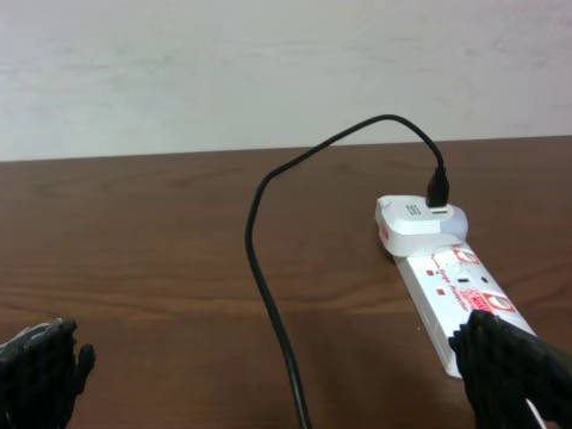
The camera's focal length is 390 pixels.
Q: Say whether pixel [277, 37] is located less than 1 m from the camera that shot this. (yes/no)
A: Yes
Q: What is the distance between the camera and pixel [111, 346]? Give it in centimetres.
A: Around 29 cm.
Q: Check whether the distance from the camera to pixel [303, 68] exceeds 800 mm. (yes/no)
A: No
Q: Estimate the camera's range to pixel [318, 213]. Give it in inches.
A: The camera is 18 in from pixel [318, 213].
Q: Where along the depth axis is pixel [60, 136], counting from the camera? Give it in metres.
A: Estimated at 0.59 m.
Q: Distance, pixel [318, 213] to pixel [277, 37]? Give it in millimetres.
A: It's about 268 mm.
